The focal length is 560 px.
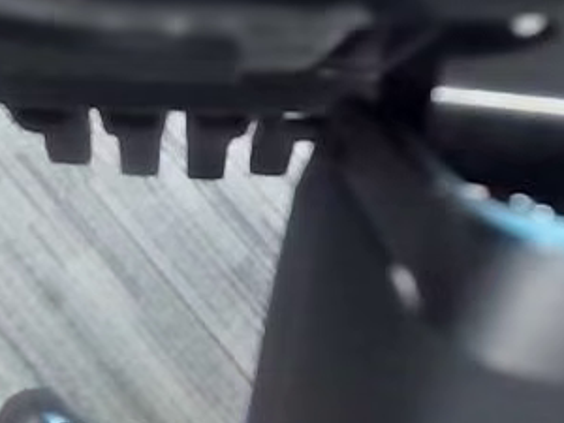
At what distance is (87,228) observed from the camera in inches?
19.96

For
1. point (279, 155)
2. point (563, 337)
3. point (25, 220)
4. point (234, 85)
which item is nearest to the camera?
point (563, 337)

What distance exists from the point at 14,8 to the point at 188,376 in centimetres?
51.2

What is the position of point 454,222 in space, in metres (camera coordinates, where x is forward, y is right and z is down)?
(0.048, 0.014, 0.001)

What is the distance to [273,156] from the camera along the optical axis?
12.1 centimetres

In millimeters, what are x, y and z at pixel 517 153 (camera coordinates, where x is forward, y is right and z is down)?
(60, 23, -6)

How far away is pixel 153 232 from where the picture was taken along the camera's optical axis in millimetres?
531

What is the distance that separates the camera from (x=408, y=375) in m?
0.049

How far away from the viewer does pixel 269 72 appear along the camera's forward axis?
0.064m

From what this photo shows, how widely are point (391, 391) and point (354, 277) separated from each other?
0.037 feet

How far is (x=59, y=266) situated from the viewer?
0.491 meters

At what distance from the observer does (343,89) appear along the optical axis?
0.070 metres

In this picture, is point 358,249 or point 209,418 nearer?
point 358,249

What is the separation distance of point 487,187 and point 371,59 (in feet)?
0.060

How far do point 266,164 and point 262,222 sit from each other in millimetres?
453

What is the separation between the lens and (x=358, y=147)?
6.5 centimetres

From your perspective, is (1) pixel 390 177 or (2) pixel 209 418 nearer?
(1) pixel 390 177

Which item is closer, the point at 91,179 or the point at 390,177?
the point at 390,177

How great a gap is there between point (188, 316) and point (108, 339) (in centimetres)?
7.8

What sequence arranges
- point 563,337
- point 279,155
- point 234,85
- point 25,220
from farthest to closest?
point 25,220 → point 279,155 → point 234,85 → point 563,337

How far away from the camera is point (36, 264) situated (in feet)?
1.587

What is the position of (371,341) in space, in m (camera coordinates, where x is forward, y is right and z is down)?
(0.054, 0.008, 0.012)

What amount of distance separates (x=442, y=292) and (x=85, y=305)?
1.619 ft
